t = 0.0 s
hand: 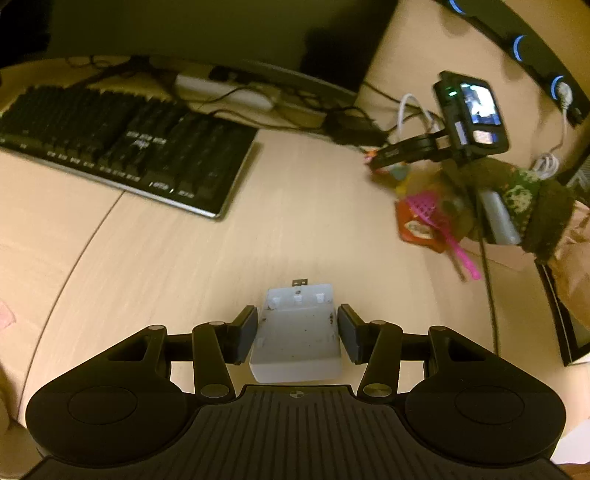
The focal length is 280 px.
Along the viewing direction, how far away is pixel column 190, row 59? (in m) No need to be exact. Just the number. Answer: 0.28
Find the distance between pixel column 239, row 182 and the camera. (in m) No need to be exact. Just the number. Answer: 0.29
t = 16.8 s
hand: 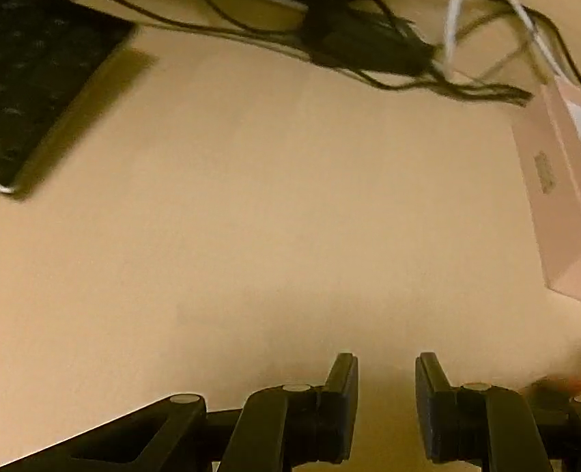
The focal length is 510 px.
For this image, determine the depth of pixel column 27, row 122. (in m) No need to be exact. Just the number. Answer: 0.23
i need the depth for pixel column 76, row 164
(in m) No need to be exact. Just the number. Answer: 0.26
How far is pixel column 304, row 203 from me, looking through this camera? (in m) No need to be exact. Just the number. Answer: 0.29
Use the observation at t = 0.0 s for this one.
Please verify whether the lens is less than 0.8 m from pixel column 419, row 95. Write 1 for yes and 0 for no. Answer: 1
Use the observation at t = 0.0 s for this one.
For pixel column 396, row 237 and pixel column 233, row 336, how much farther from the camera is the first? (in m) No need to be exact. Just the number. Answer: 0.22
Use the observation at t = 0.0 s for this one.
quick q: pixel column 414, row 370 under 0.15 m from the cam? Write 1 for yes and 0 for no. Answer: 0
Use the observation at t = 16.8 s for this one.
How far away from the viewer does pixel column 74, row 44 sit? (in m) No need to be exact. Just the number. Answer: 0.26
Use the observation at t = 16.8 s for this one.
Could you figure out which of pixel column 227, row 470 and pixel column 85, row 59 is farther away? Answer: pixel column 85, row 59
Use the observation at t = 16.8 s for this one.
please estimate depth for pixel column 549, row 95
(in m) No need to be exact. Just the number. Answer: 0.39
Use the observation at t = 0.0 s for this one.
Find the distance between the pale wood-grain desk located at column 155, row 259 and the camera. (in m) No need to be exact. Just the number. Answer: 0.21
